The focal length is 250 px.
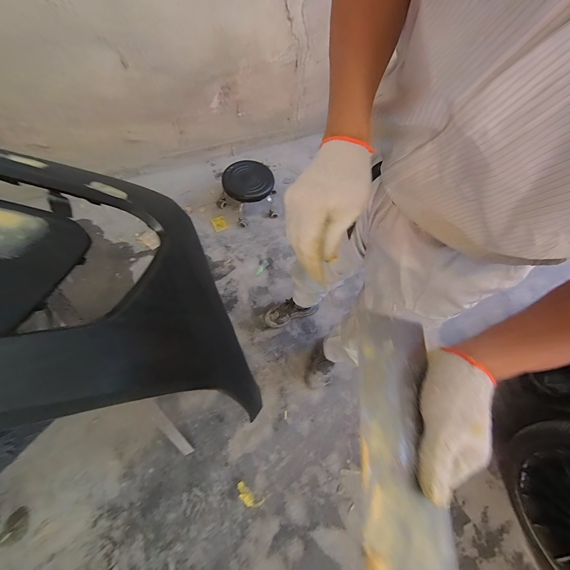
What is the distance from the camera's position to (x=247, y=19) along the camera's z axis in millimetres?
1201

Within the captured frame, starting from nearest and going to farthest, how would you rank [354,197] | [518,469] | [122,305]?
[354,197], [122,305], [518,469]

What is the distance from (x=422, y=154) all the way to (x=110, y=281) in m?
1.472

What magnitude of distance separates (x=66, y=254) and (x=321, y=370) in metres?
1.000

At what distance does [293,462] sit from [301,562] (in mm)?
295

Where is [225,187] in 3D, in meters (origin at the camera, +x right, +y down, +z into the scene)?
(-0.322, -0.530, 1.375)

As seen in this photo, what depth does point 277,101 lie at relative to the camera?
61.85 inches

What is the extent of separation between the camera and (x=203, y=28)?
1170 mm

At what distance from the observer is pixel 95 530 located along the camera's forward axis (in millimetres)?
904

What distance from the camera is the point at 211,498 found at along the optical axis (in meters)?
0.968

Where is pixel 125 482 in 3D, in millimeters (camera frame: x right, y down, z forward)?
(-616, 763, 976)

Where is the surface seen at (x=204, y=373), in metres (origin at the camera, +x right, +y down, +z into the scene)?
(-0.152, 0.167, 0.479)

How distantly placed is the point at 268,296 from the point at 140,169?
1.123 m

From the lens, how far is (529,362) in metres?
0.248

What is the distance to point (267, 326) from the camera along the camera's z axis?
49.89 inches

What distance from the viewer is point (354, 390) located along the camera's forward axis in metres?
1.160

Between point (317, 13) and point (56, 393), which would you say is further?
point (317, 13)

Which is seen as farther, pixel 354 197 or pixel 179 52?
pixel 179 52

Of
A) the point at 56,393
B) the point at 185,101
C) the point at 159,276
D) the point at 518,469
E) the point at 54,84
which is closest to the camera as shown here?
the point at 56,393

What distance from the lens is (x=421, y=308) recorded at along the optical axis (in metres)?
0.509

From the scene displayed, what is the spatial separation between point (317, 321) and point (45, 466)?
1.230 m

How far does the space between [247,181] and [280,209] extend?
0.272m

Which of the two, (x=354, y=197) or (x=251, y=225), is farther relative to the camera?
(x=251, y=225)
